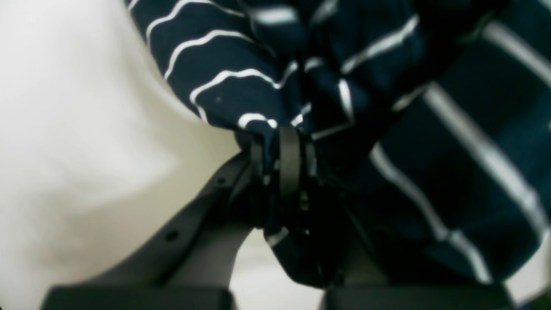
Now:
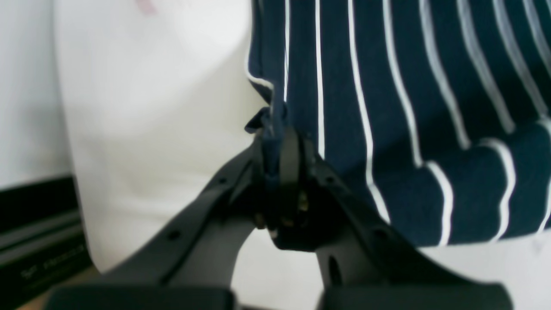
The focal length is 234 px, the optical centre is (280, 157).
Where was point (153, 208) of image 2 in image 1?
[16, 297]
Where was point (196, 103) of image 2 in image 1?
[9, 163]
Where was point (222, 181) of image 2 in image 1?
on the gripper
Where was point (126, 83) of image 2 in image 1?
out of view
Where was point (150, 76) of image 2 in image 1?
out of view
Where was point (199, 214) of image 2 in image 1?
on the gripper
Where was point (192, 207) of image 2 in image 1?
on the gripper
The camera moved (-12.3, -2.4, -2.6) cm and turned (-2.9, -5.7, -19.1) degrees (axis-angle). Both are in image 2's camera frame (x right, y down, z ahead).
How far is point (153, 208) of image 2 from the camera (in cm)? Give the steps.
Match in image 1: (16, 297)
Lens distortion: too large to triangulate
Depth ≈ 29.9 cm
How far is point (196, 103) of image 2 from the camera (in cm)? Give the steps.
Match in image 1: (9, 163)
Lens distortion: too large to triangulate
Depth ≈ 26.0 cm
